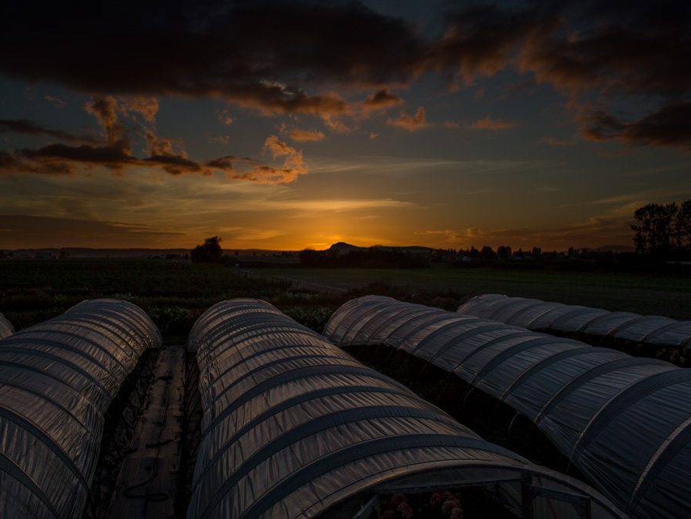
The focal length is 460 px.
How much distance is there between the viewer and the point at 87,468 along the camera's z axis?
7120 mm

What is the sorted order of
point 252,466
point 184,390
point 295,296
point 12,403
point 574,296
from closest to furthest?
1. point 252,466
2. point 12,403
3. point 184,390
4. point 295,296
5. point 574,296

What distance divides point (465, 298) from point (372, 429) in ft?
86.7

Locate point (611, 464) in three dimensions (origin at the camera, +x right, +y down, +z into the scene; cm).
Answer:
(429, 331, 731)

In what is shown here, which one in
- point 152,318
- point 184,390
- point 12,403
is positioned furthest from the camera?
point 152,318

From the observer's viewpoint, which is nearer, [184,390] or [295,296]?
[184,390]

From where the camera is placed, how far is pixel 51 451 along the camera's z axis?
6.39m

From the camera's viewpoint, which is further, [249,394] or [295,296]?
[295,296]

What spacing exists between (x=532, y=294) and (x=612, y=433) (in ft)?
131

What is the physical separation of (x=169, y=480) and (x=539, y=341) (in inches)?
361

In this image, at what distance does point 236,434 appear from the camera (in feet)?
20.9

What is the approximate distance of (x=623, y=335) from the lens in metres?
18.0

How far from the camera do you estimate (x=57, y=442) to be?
22.0 feet

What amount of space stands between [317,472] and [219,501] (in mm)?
1221

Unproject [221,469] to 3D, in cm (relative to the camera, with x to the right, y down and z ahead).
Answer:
(-155, 264, 574)

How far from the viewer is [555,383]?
9.67 metres

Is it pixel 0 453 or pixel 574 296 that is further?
pixel 574 296

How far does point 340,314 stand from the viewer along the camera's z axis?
858 inches

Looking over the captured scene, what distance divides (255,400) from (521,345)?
7.33m

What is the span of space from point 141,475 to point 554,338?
10234 millimetres

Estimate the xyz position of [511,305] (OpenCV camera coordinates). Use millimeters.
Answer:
(8577, 2378, 23415)

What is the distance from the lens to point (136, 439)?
10.5 m

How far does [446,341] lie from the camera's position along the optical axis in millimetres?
13714
